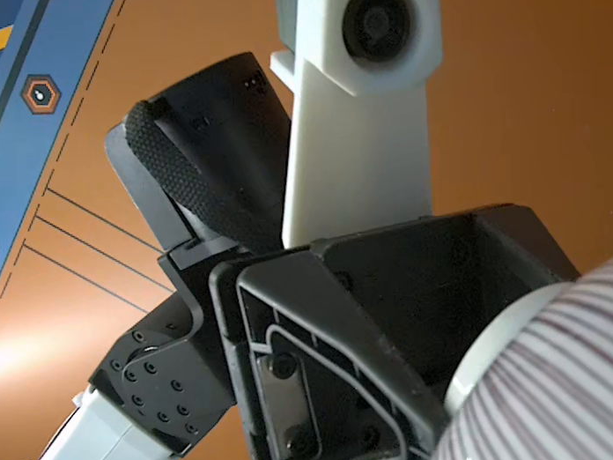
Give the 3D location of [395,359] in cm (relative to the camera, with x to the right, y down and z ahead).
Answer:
(1.9, 2.6, 12.5)

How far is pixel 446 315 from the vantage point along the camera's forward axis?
0.614ft

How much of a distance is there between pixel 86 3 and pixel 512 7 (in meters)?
0.494

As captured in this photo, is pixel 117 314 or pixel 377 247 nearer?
pixel 377 247

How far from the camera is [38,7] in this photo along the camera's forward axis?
0.840 meters

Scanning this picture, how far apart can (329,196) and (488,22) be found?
22.99 inches

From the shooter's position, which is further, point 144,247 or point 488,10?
point 144,247

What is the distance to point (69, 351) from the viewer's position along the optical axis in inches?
33.61

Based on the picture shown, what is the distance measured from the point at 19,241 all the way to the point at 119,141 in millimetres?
658

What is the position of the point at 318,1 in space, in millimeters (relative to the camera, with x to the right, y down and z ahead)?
(5, -53, 160)

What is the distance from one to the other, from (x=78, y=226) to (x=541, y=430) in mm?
830

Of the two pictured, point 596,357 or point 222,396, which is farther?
point 222,396

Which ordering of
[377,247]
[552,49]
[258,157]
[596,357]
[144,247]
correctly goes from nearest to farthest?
[596,357], [377,247], [258,157], [552,49], [144,247]

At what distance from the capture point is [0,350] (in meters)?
0.878

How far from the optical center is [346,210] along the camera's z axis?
0.198 m

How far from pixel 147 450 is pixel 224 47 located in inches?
21.40

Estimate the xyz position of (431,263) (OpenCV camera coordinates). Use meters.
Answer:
(0.039, 0.010, 0.183)

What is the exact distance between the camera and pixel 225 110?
24.6 centimetres

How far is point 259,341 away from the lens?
16.0 centimetres

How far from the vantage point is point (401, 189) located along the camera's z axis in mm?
200

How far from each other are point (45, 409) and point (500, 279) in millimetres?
811

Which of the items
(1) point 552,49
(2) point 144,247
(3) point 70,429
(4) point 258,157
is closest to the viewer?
(4) point 258,157

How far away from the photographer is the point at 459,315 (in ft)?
0.619
